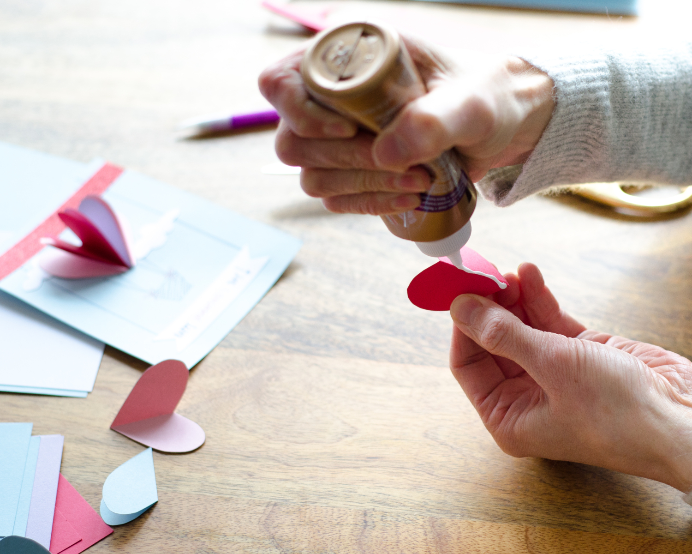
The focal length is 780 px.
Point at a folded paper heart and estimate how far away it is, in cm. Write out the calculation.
Pixel: (455, 281)
Endpoints: (408, 294), (497, 270)
Size in pixels = sqrt((497 - 408)**2 + (294 - 270)**2) = 92 px
Actual size ~ 4.7 cm
Depth = focal length * actual size / size in pixels = 780 * 4.7 / 92 = 39.8 cm
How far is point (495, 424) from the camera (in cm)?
38.2
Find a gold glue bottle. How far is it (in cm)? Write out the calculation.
Pixel: (373, 102)
Endpoints: (336, 27), (460, 268)
Size in pixels = sqrt((460 - 336)**2 + (268 - 27)**2) = 271 px
Actual size ~ 10.8 cm
Depth = focal length * actual size / size in pixels = 780 * 10.8 / 271 = 31.1 cm
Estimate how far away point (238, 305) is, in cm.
46.2
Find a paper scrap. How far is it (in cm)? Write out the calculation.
Pixel: (44, 489)
Endpoints: (38, 543), (52, 435)
Size in pixels = sqrt((52 - 38)**2 + (543 - 435)**2) = 109 px
Actual size ~ 5.3 cm
Depth = focal length * actual size / size in pixels = 780 * 5.3 / 109 = 37.9 cm
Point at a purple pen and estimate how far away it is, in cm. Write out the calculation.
Pixel: (228, 123)
Endpoints: (179, 128), (278, 116)
Size in pixels = sqrt((278 - 179)**2 + (128 - 116)**2) = 100 px
Actual size ~ 7.5 cm
Depth = focal length * actual size / size in pixels = 780 * 7.5 / 100 = 58.5 cm
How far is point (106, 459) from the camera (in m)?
0.394
